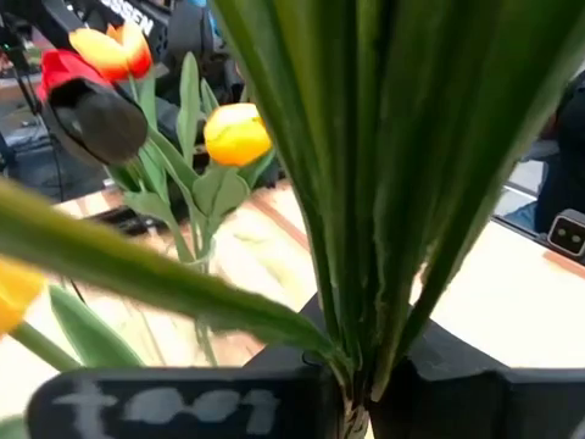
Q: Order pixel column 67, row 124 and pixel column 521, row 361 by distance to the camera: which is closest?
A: Pixel column 67, row 124 is in front.
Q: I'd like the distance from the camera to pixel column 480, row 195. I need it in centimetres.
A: Somewhere near 6.2 cm.
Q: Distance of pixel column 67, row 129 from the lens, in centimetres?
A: The depth is 17.2 cm.
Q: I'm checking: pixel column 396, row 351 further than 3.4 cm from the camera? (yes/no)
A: yes
